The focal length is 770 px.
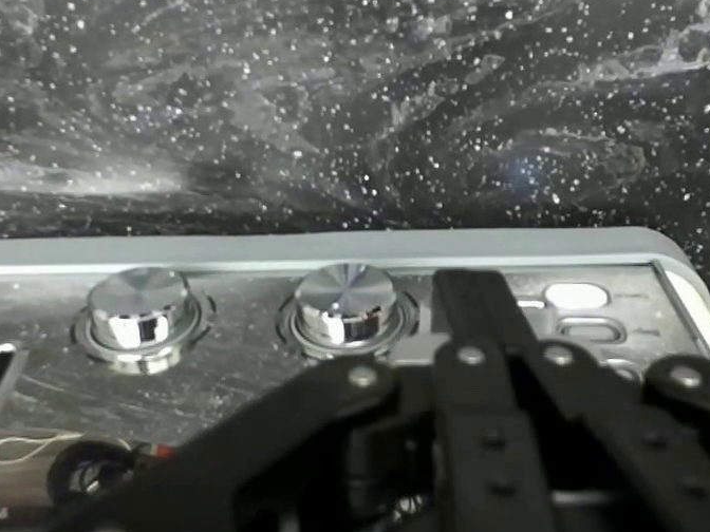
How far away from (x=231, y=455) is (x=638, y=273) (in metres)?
0.159

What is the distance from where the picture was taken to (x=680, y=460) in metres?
0.097

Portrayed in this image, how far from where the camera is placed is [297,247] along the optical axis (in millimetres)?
241

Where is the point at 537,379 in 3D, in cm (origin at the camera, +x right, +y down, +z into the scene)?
(2.9, 1.8, 12.5)

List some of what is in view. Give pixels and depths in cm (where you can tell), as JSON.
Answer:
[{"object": "pale lever", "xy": [417, 348]}, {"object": "worktop", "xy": [277, 64], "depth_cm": 23.1}, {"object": "button", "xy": [577, 296], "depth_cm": 21.8}]

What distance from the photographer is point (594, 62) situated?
0.230 meters

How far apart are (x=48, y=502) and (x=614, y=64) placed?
192 mm

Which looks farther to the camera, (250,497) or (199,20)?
(199,20)

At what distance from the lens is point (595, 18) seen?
224 mm

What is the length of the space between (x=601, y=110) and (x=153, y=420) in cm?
15.8

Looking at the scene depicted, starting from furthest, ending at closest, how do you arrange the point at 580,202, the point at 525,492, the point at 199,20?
the point at 580,202
the point at 199,20
the point at 525,492

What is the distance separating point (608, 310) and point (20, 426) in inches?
6.02

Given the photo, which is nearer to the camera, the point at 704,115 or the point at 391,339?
the point at 391,339

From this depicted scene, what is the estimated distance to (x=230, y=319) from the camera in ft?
0.710

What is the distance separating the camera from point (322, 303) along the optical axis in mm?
203

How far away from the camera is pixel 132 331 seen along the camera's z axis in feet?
0.661

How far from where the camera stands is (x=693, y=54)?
0.750ft

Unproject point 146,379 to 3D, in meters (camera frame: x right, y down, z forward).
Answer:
(-0.053, 0.029, 0.197)
